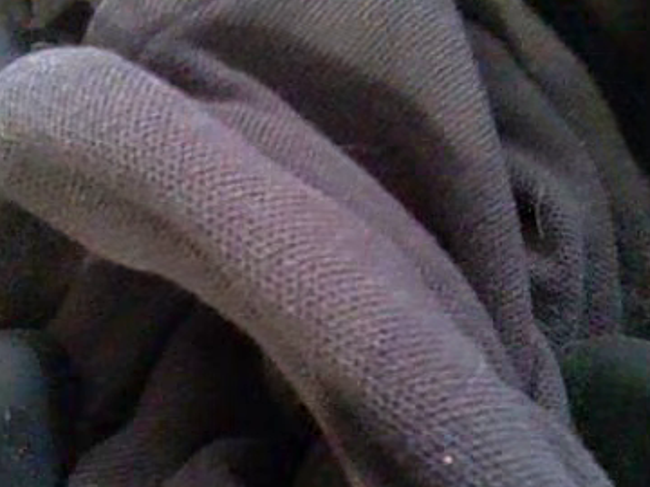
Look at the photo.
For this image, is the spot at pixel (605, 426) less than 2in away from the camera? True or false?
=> false
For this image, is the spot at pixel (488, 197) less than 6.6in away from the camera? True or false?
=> true
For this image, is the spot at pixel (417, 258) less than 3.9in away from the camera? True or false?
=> true
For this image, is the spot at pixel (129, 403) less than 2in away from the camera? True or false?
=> false
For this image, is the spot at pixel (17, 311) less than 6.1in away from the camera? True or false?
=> true
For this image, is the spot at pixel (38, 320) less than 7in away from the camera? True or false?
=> true
